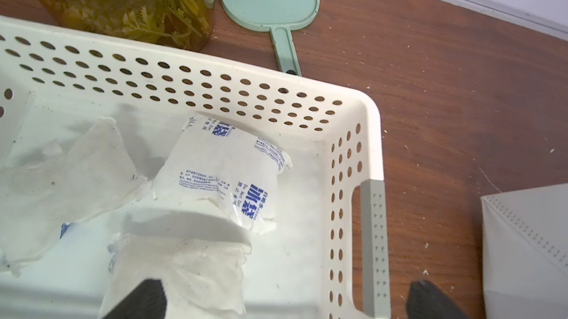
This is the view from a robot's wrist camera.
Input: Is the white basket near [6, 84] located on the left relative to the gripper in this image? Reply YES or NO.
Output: YES.
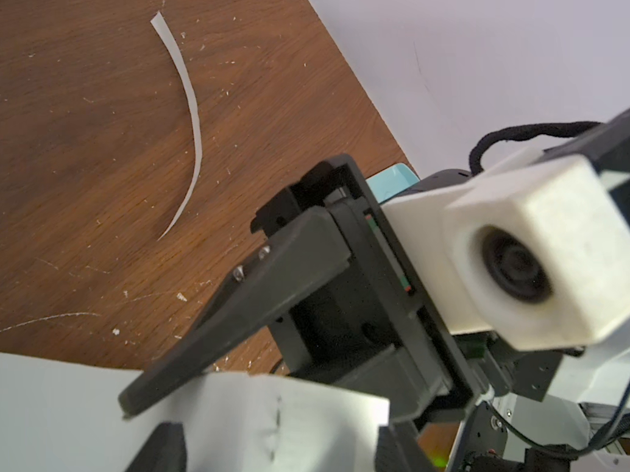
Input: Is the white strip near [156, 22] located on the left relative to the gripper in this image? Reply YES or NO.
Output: YES.
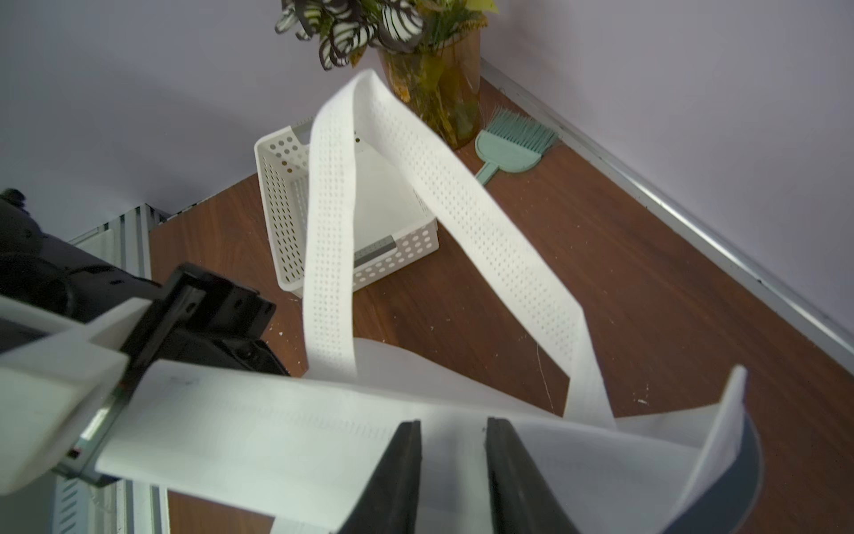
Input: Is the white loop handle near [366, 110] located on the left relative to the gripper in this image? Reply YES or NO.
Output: YES.
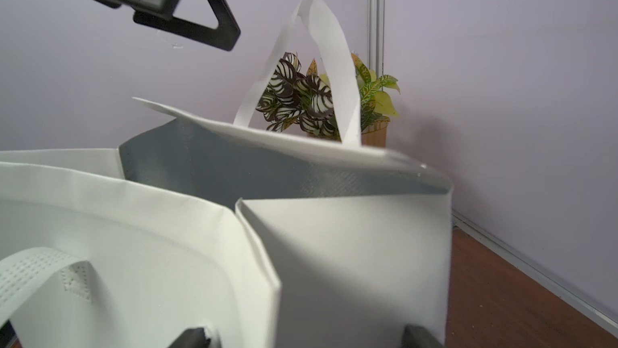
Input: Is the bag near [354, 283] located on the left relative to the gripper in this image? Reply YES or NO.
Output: NO.
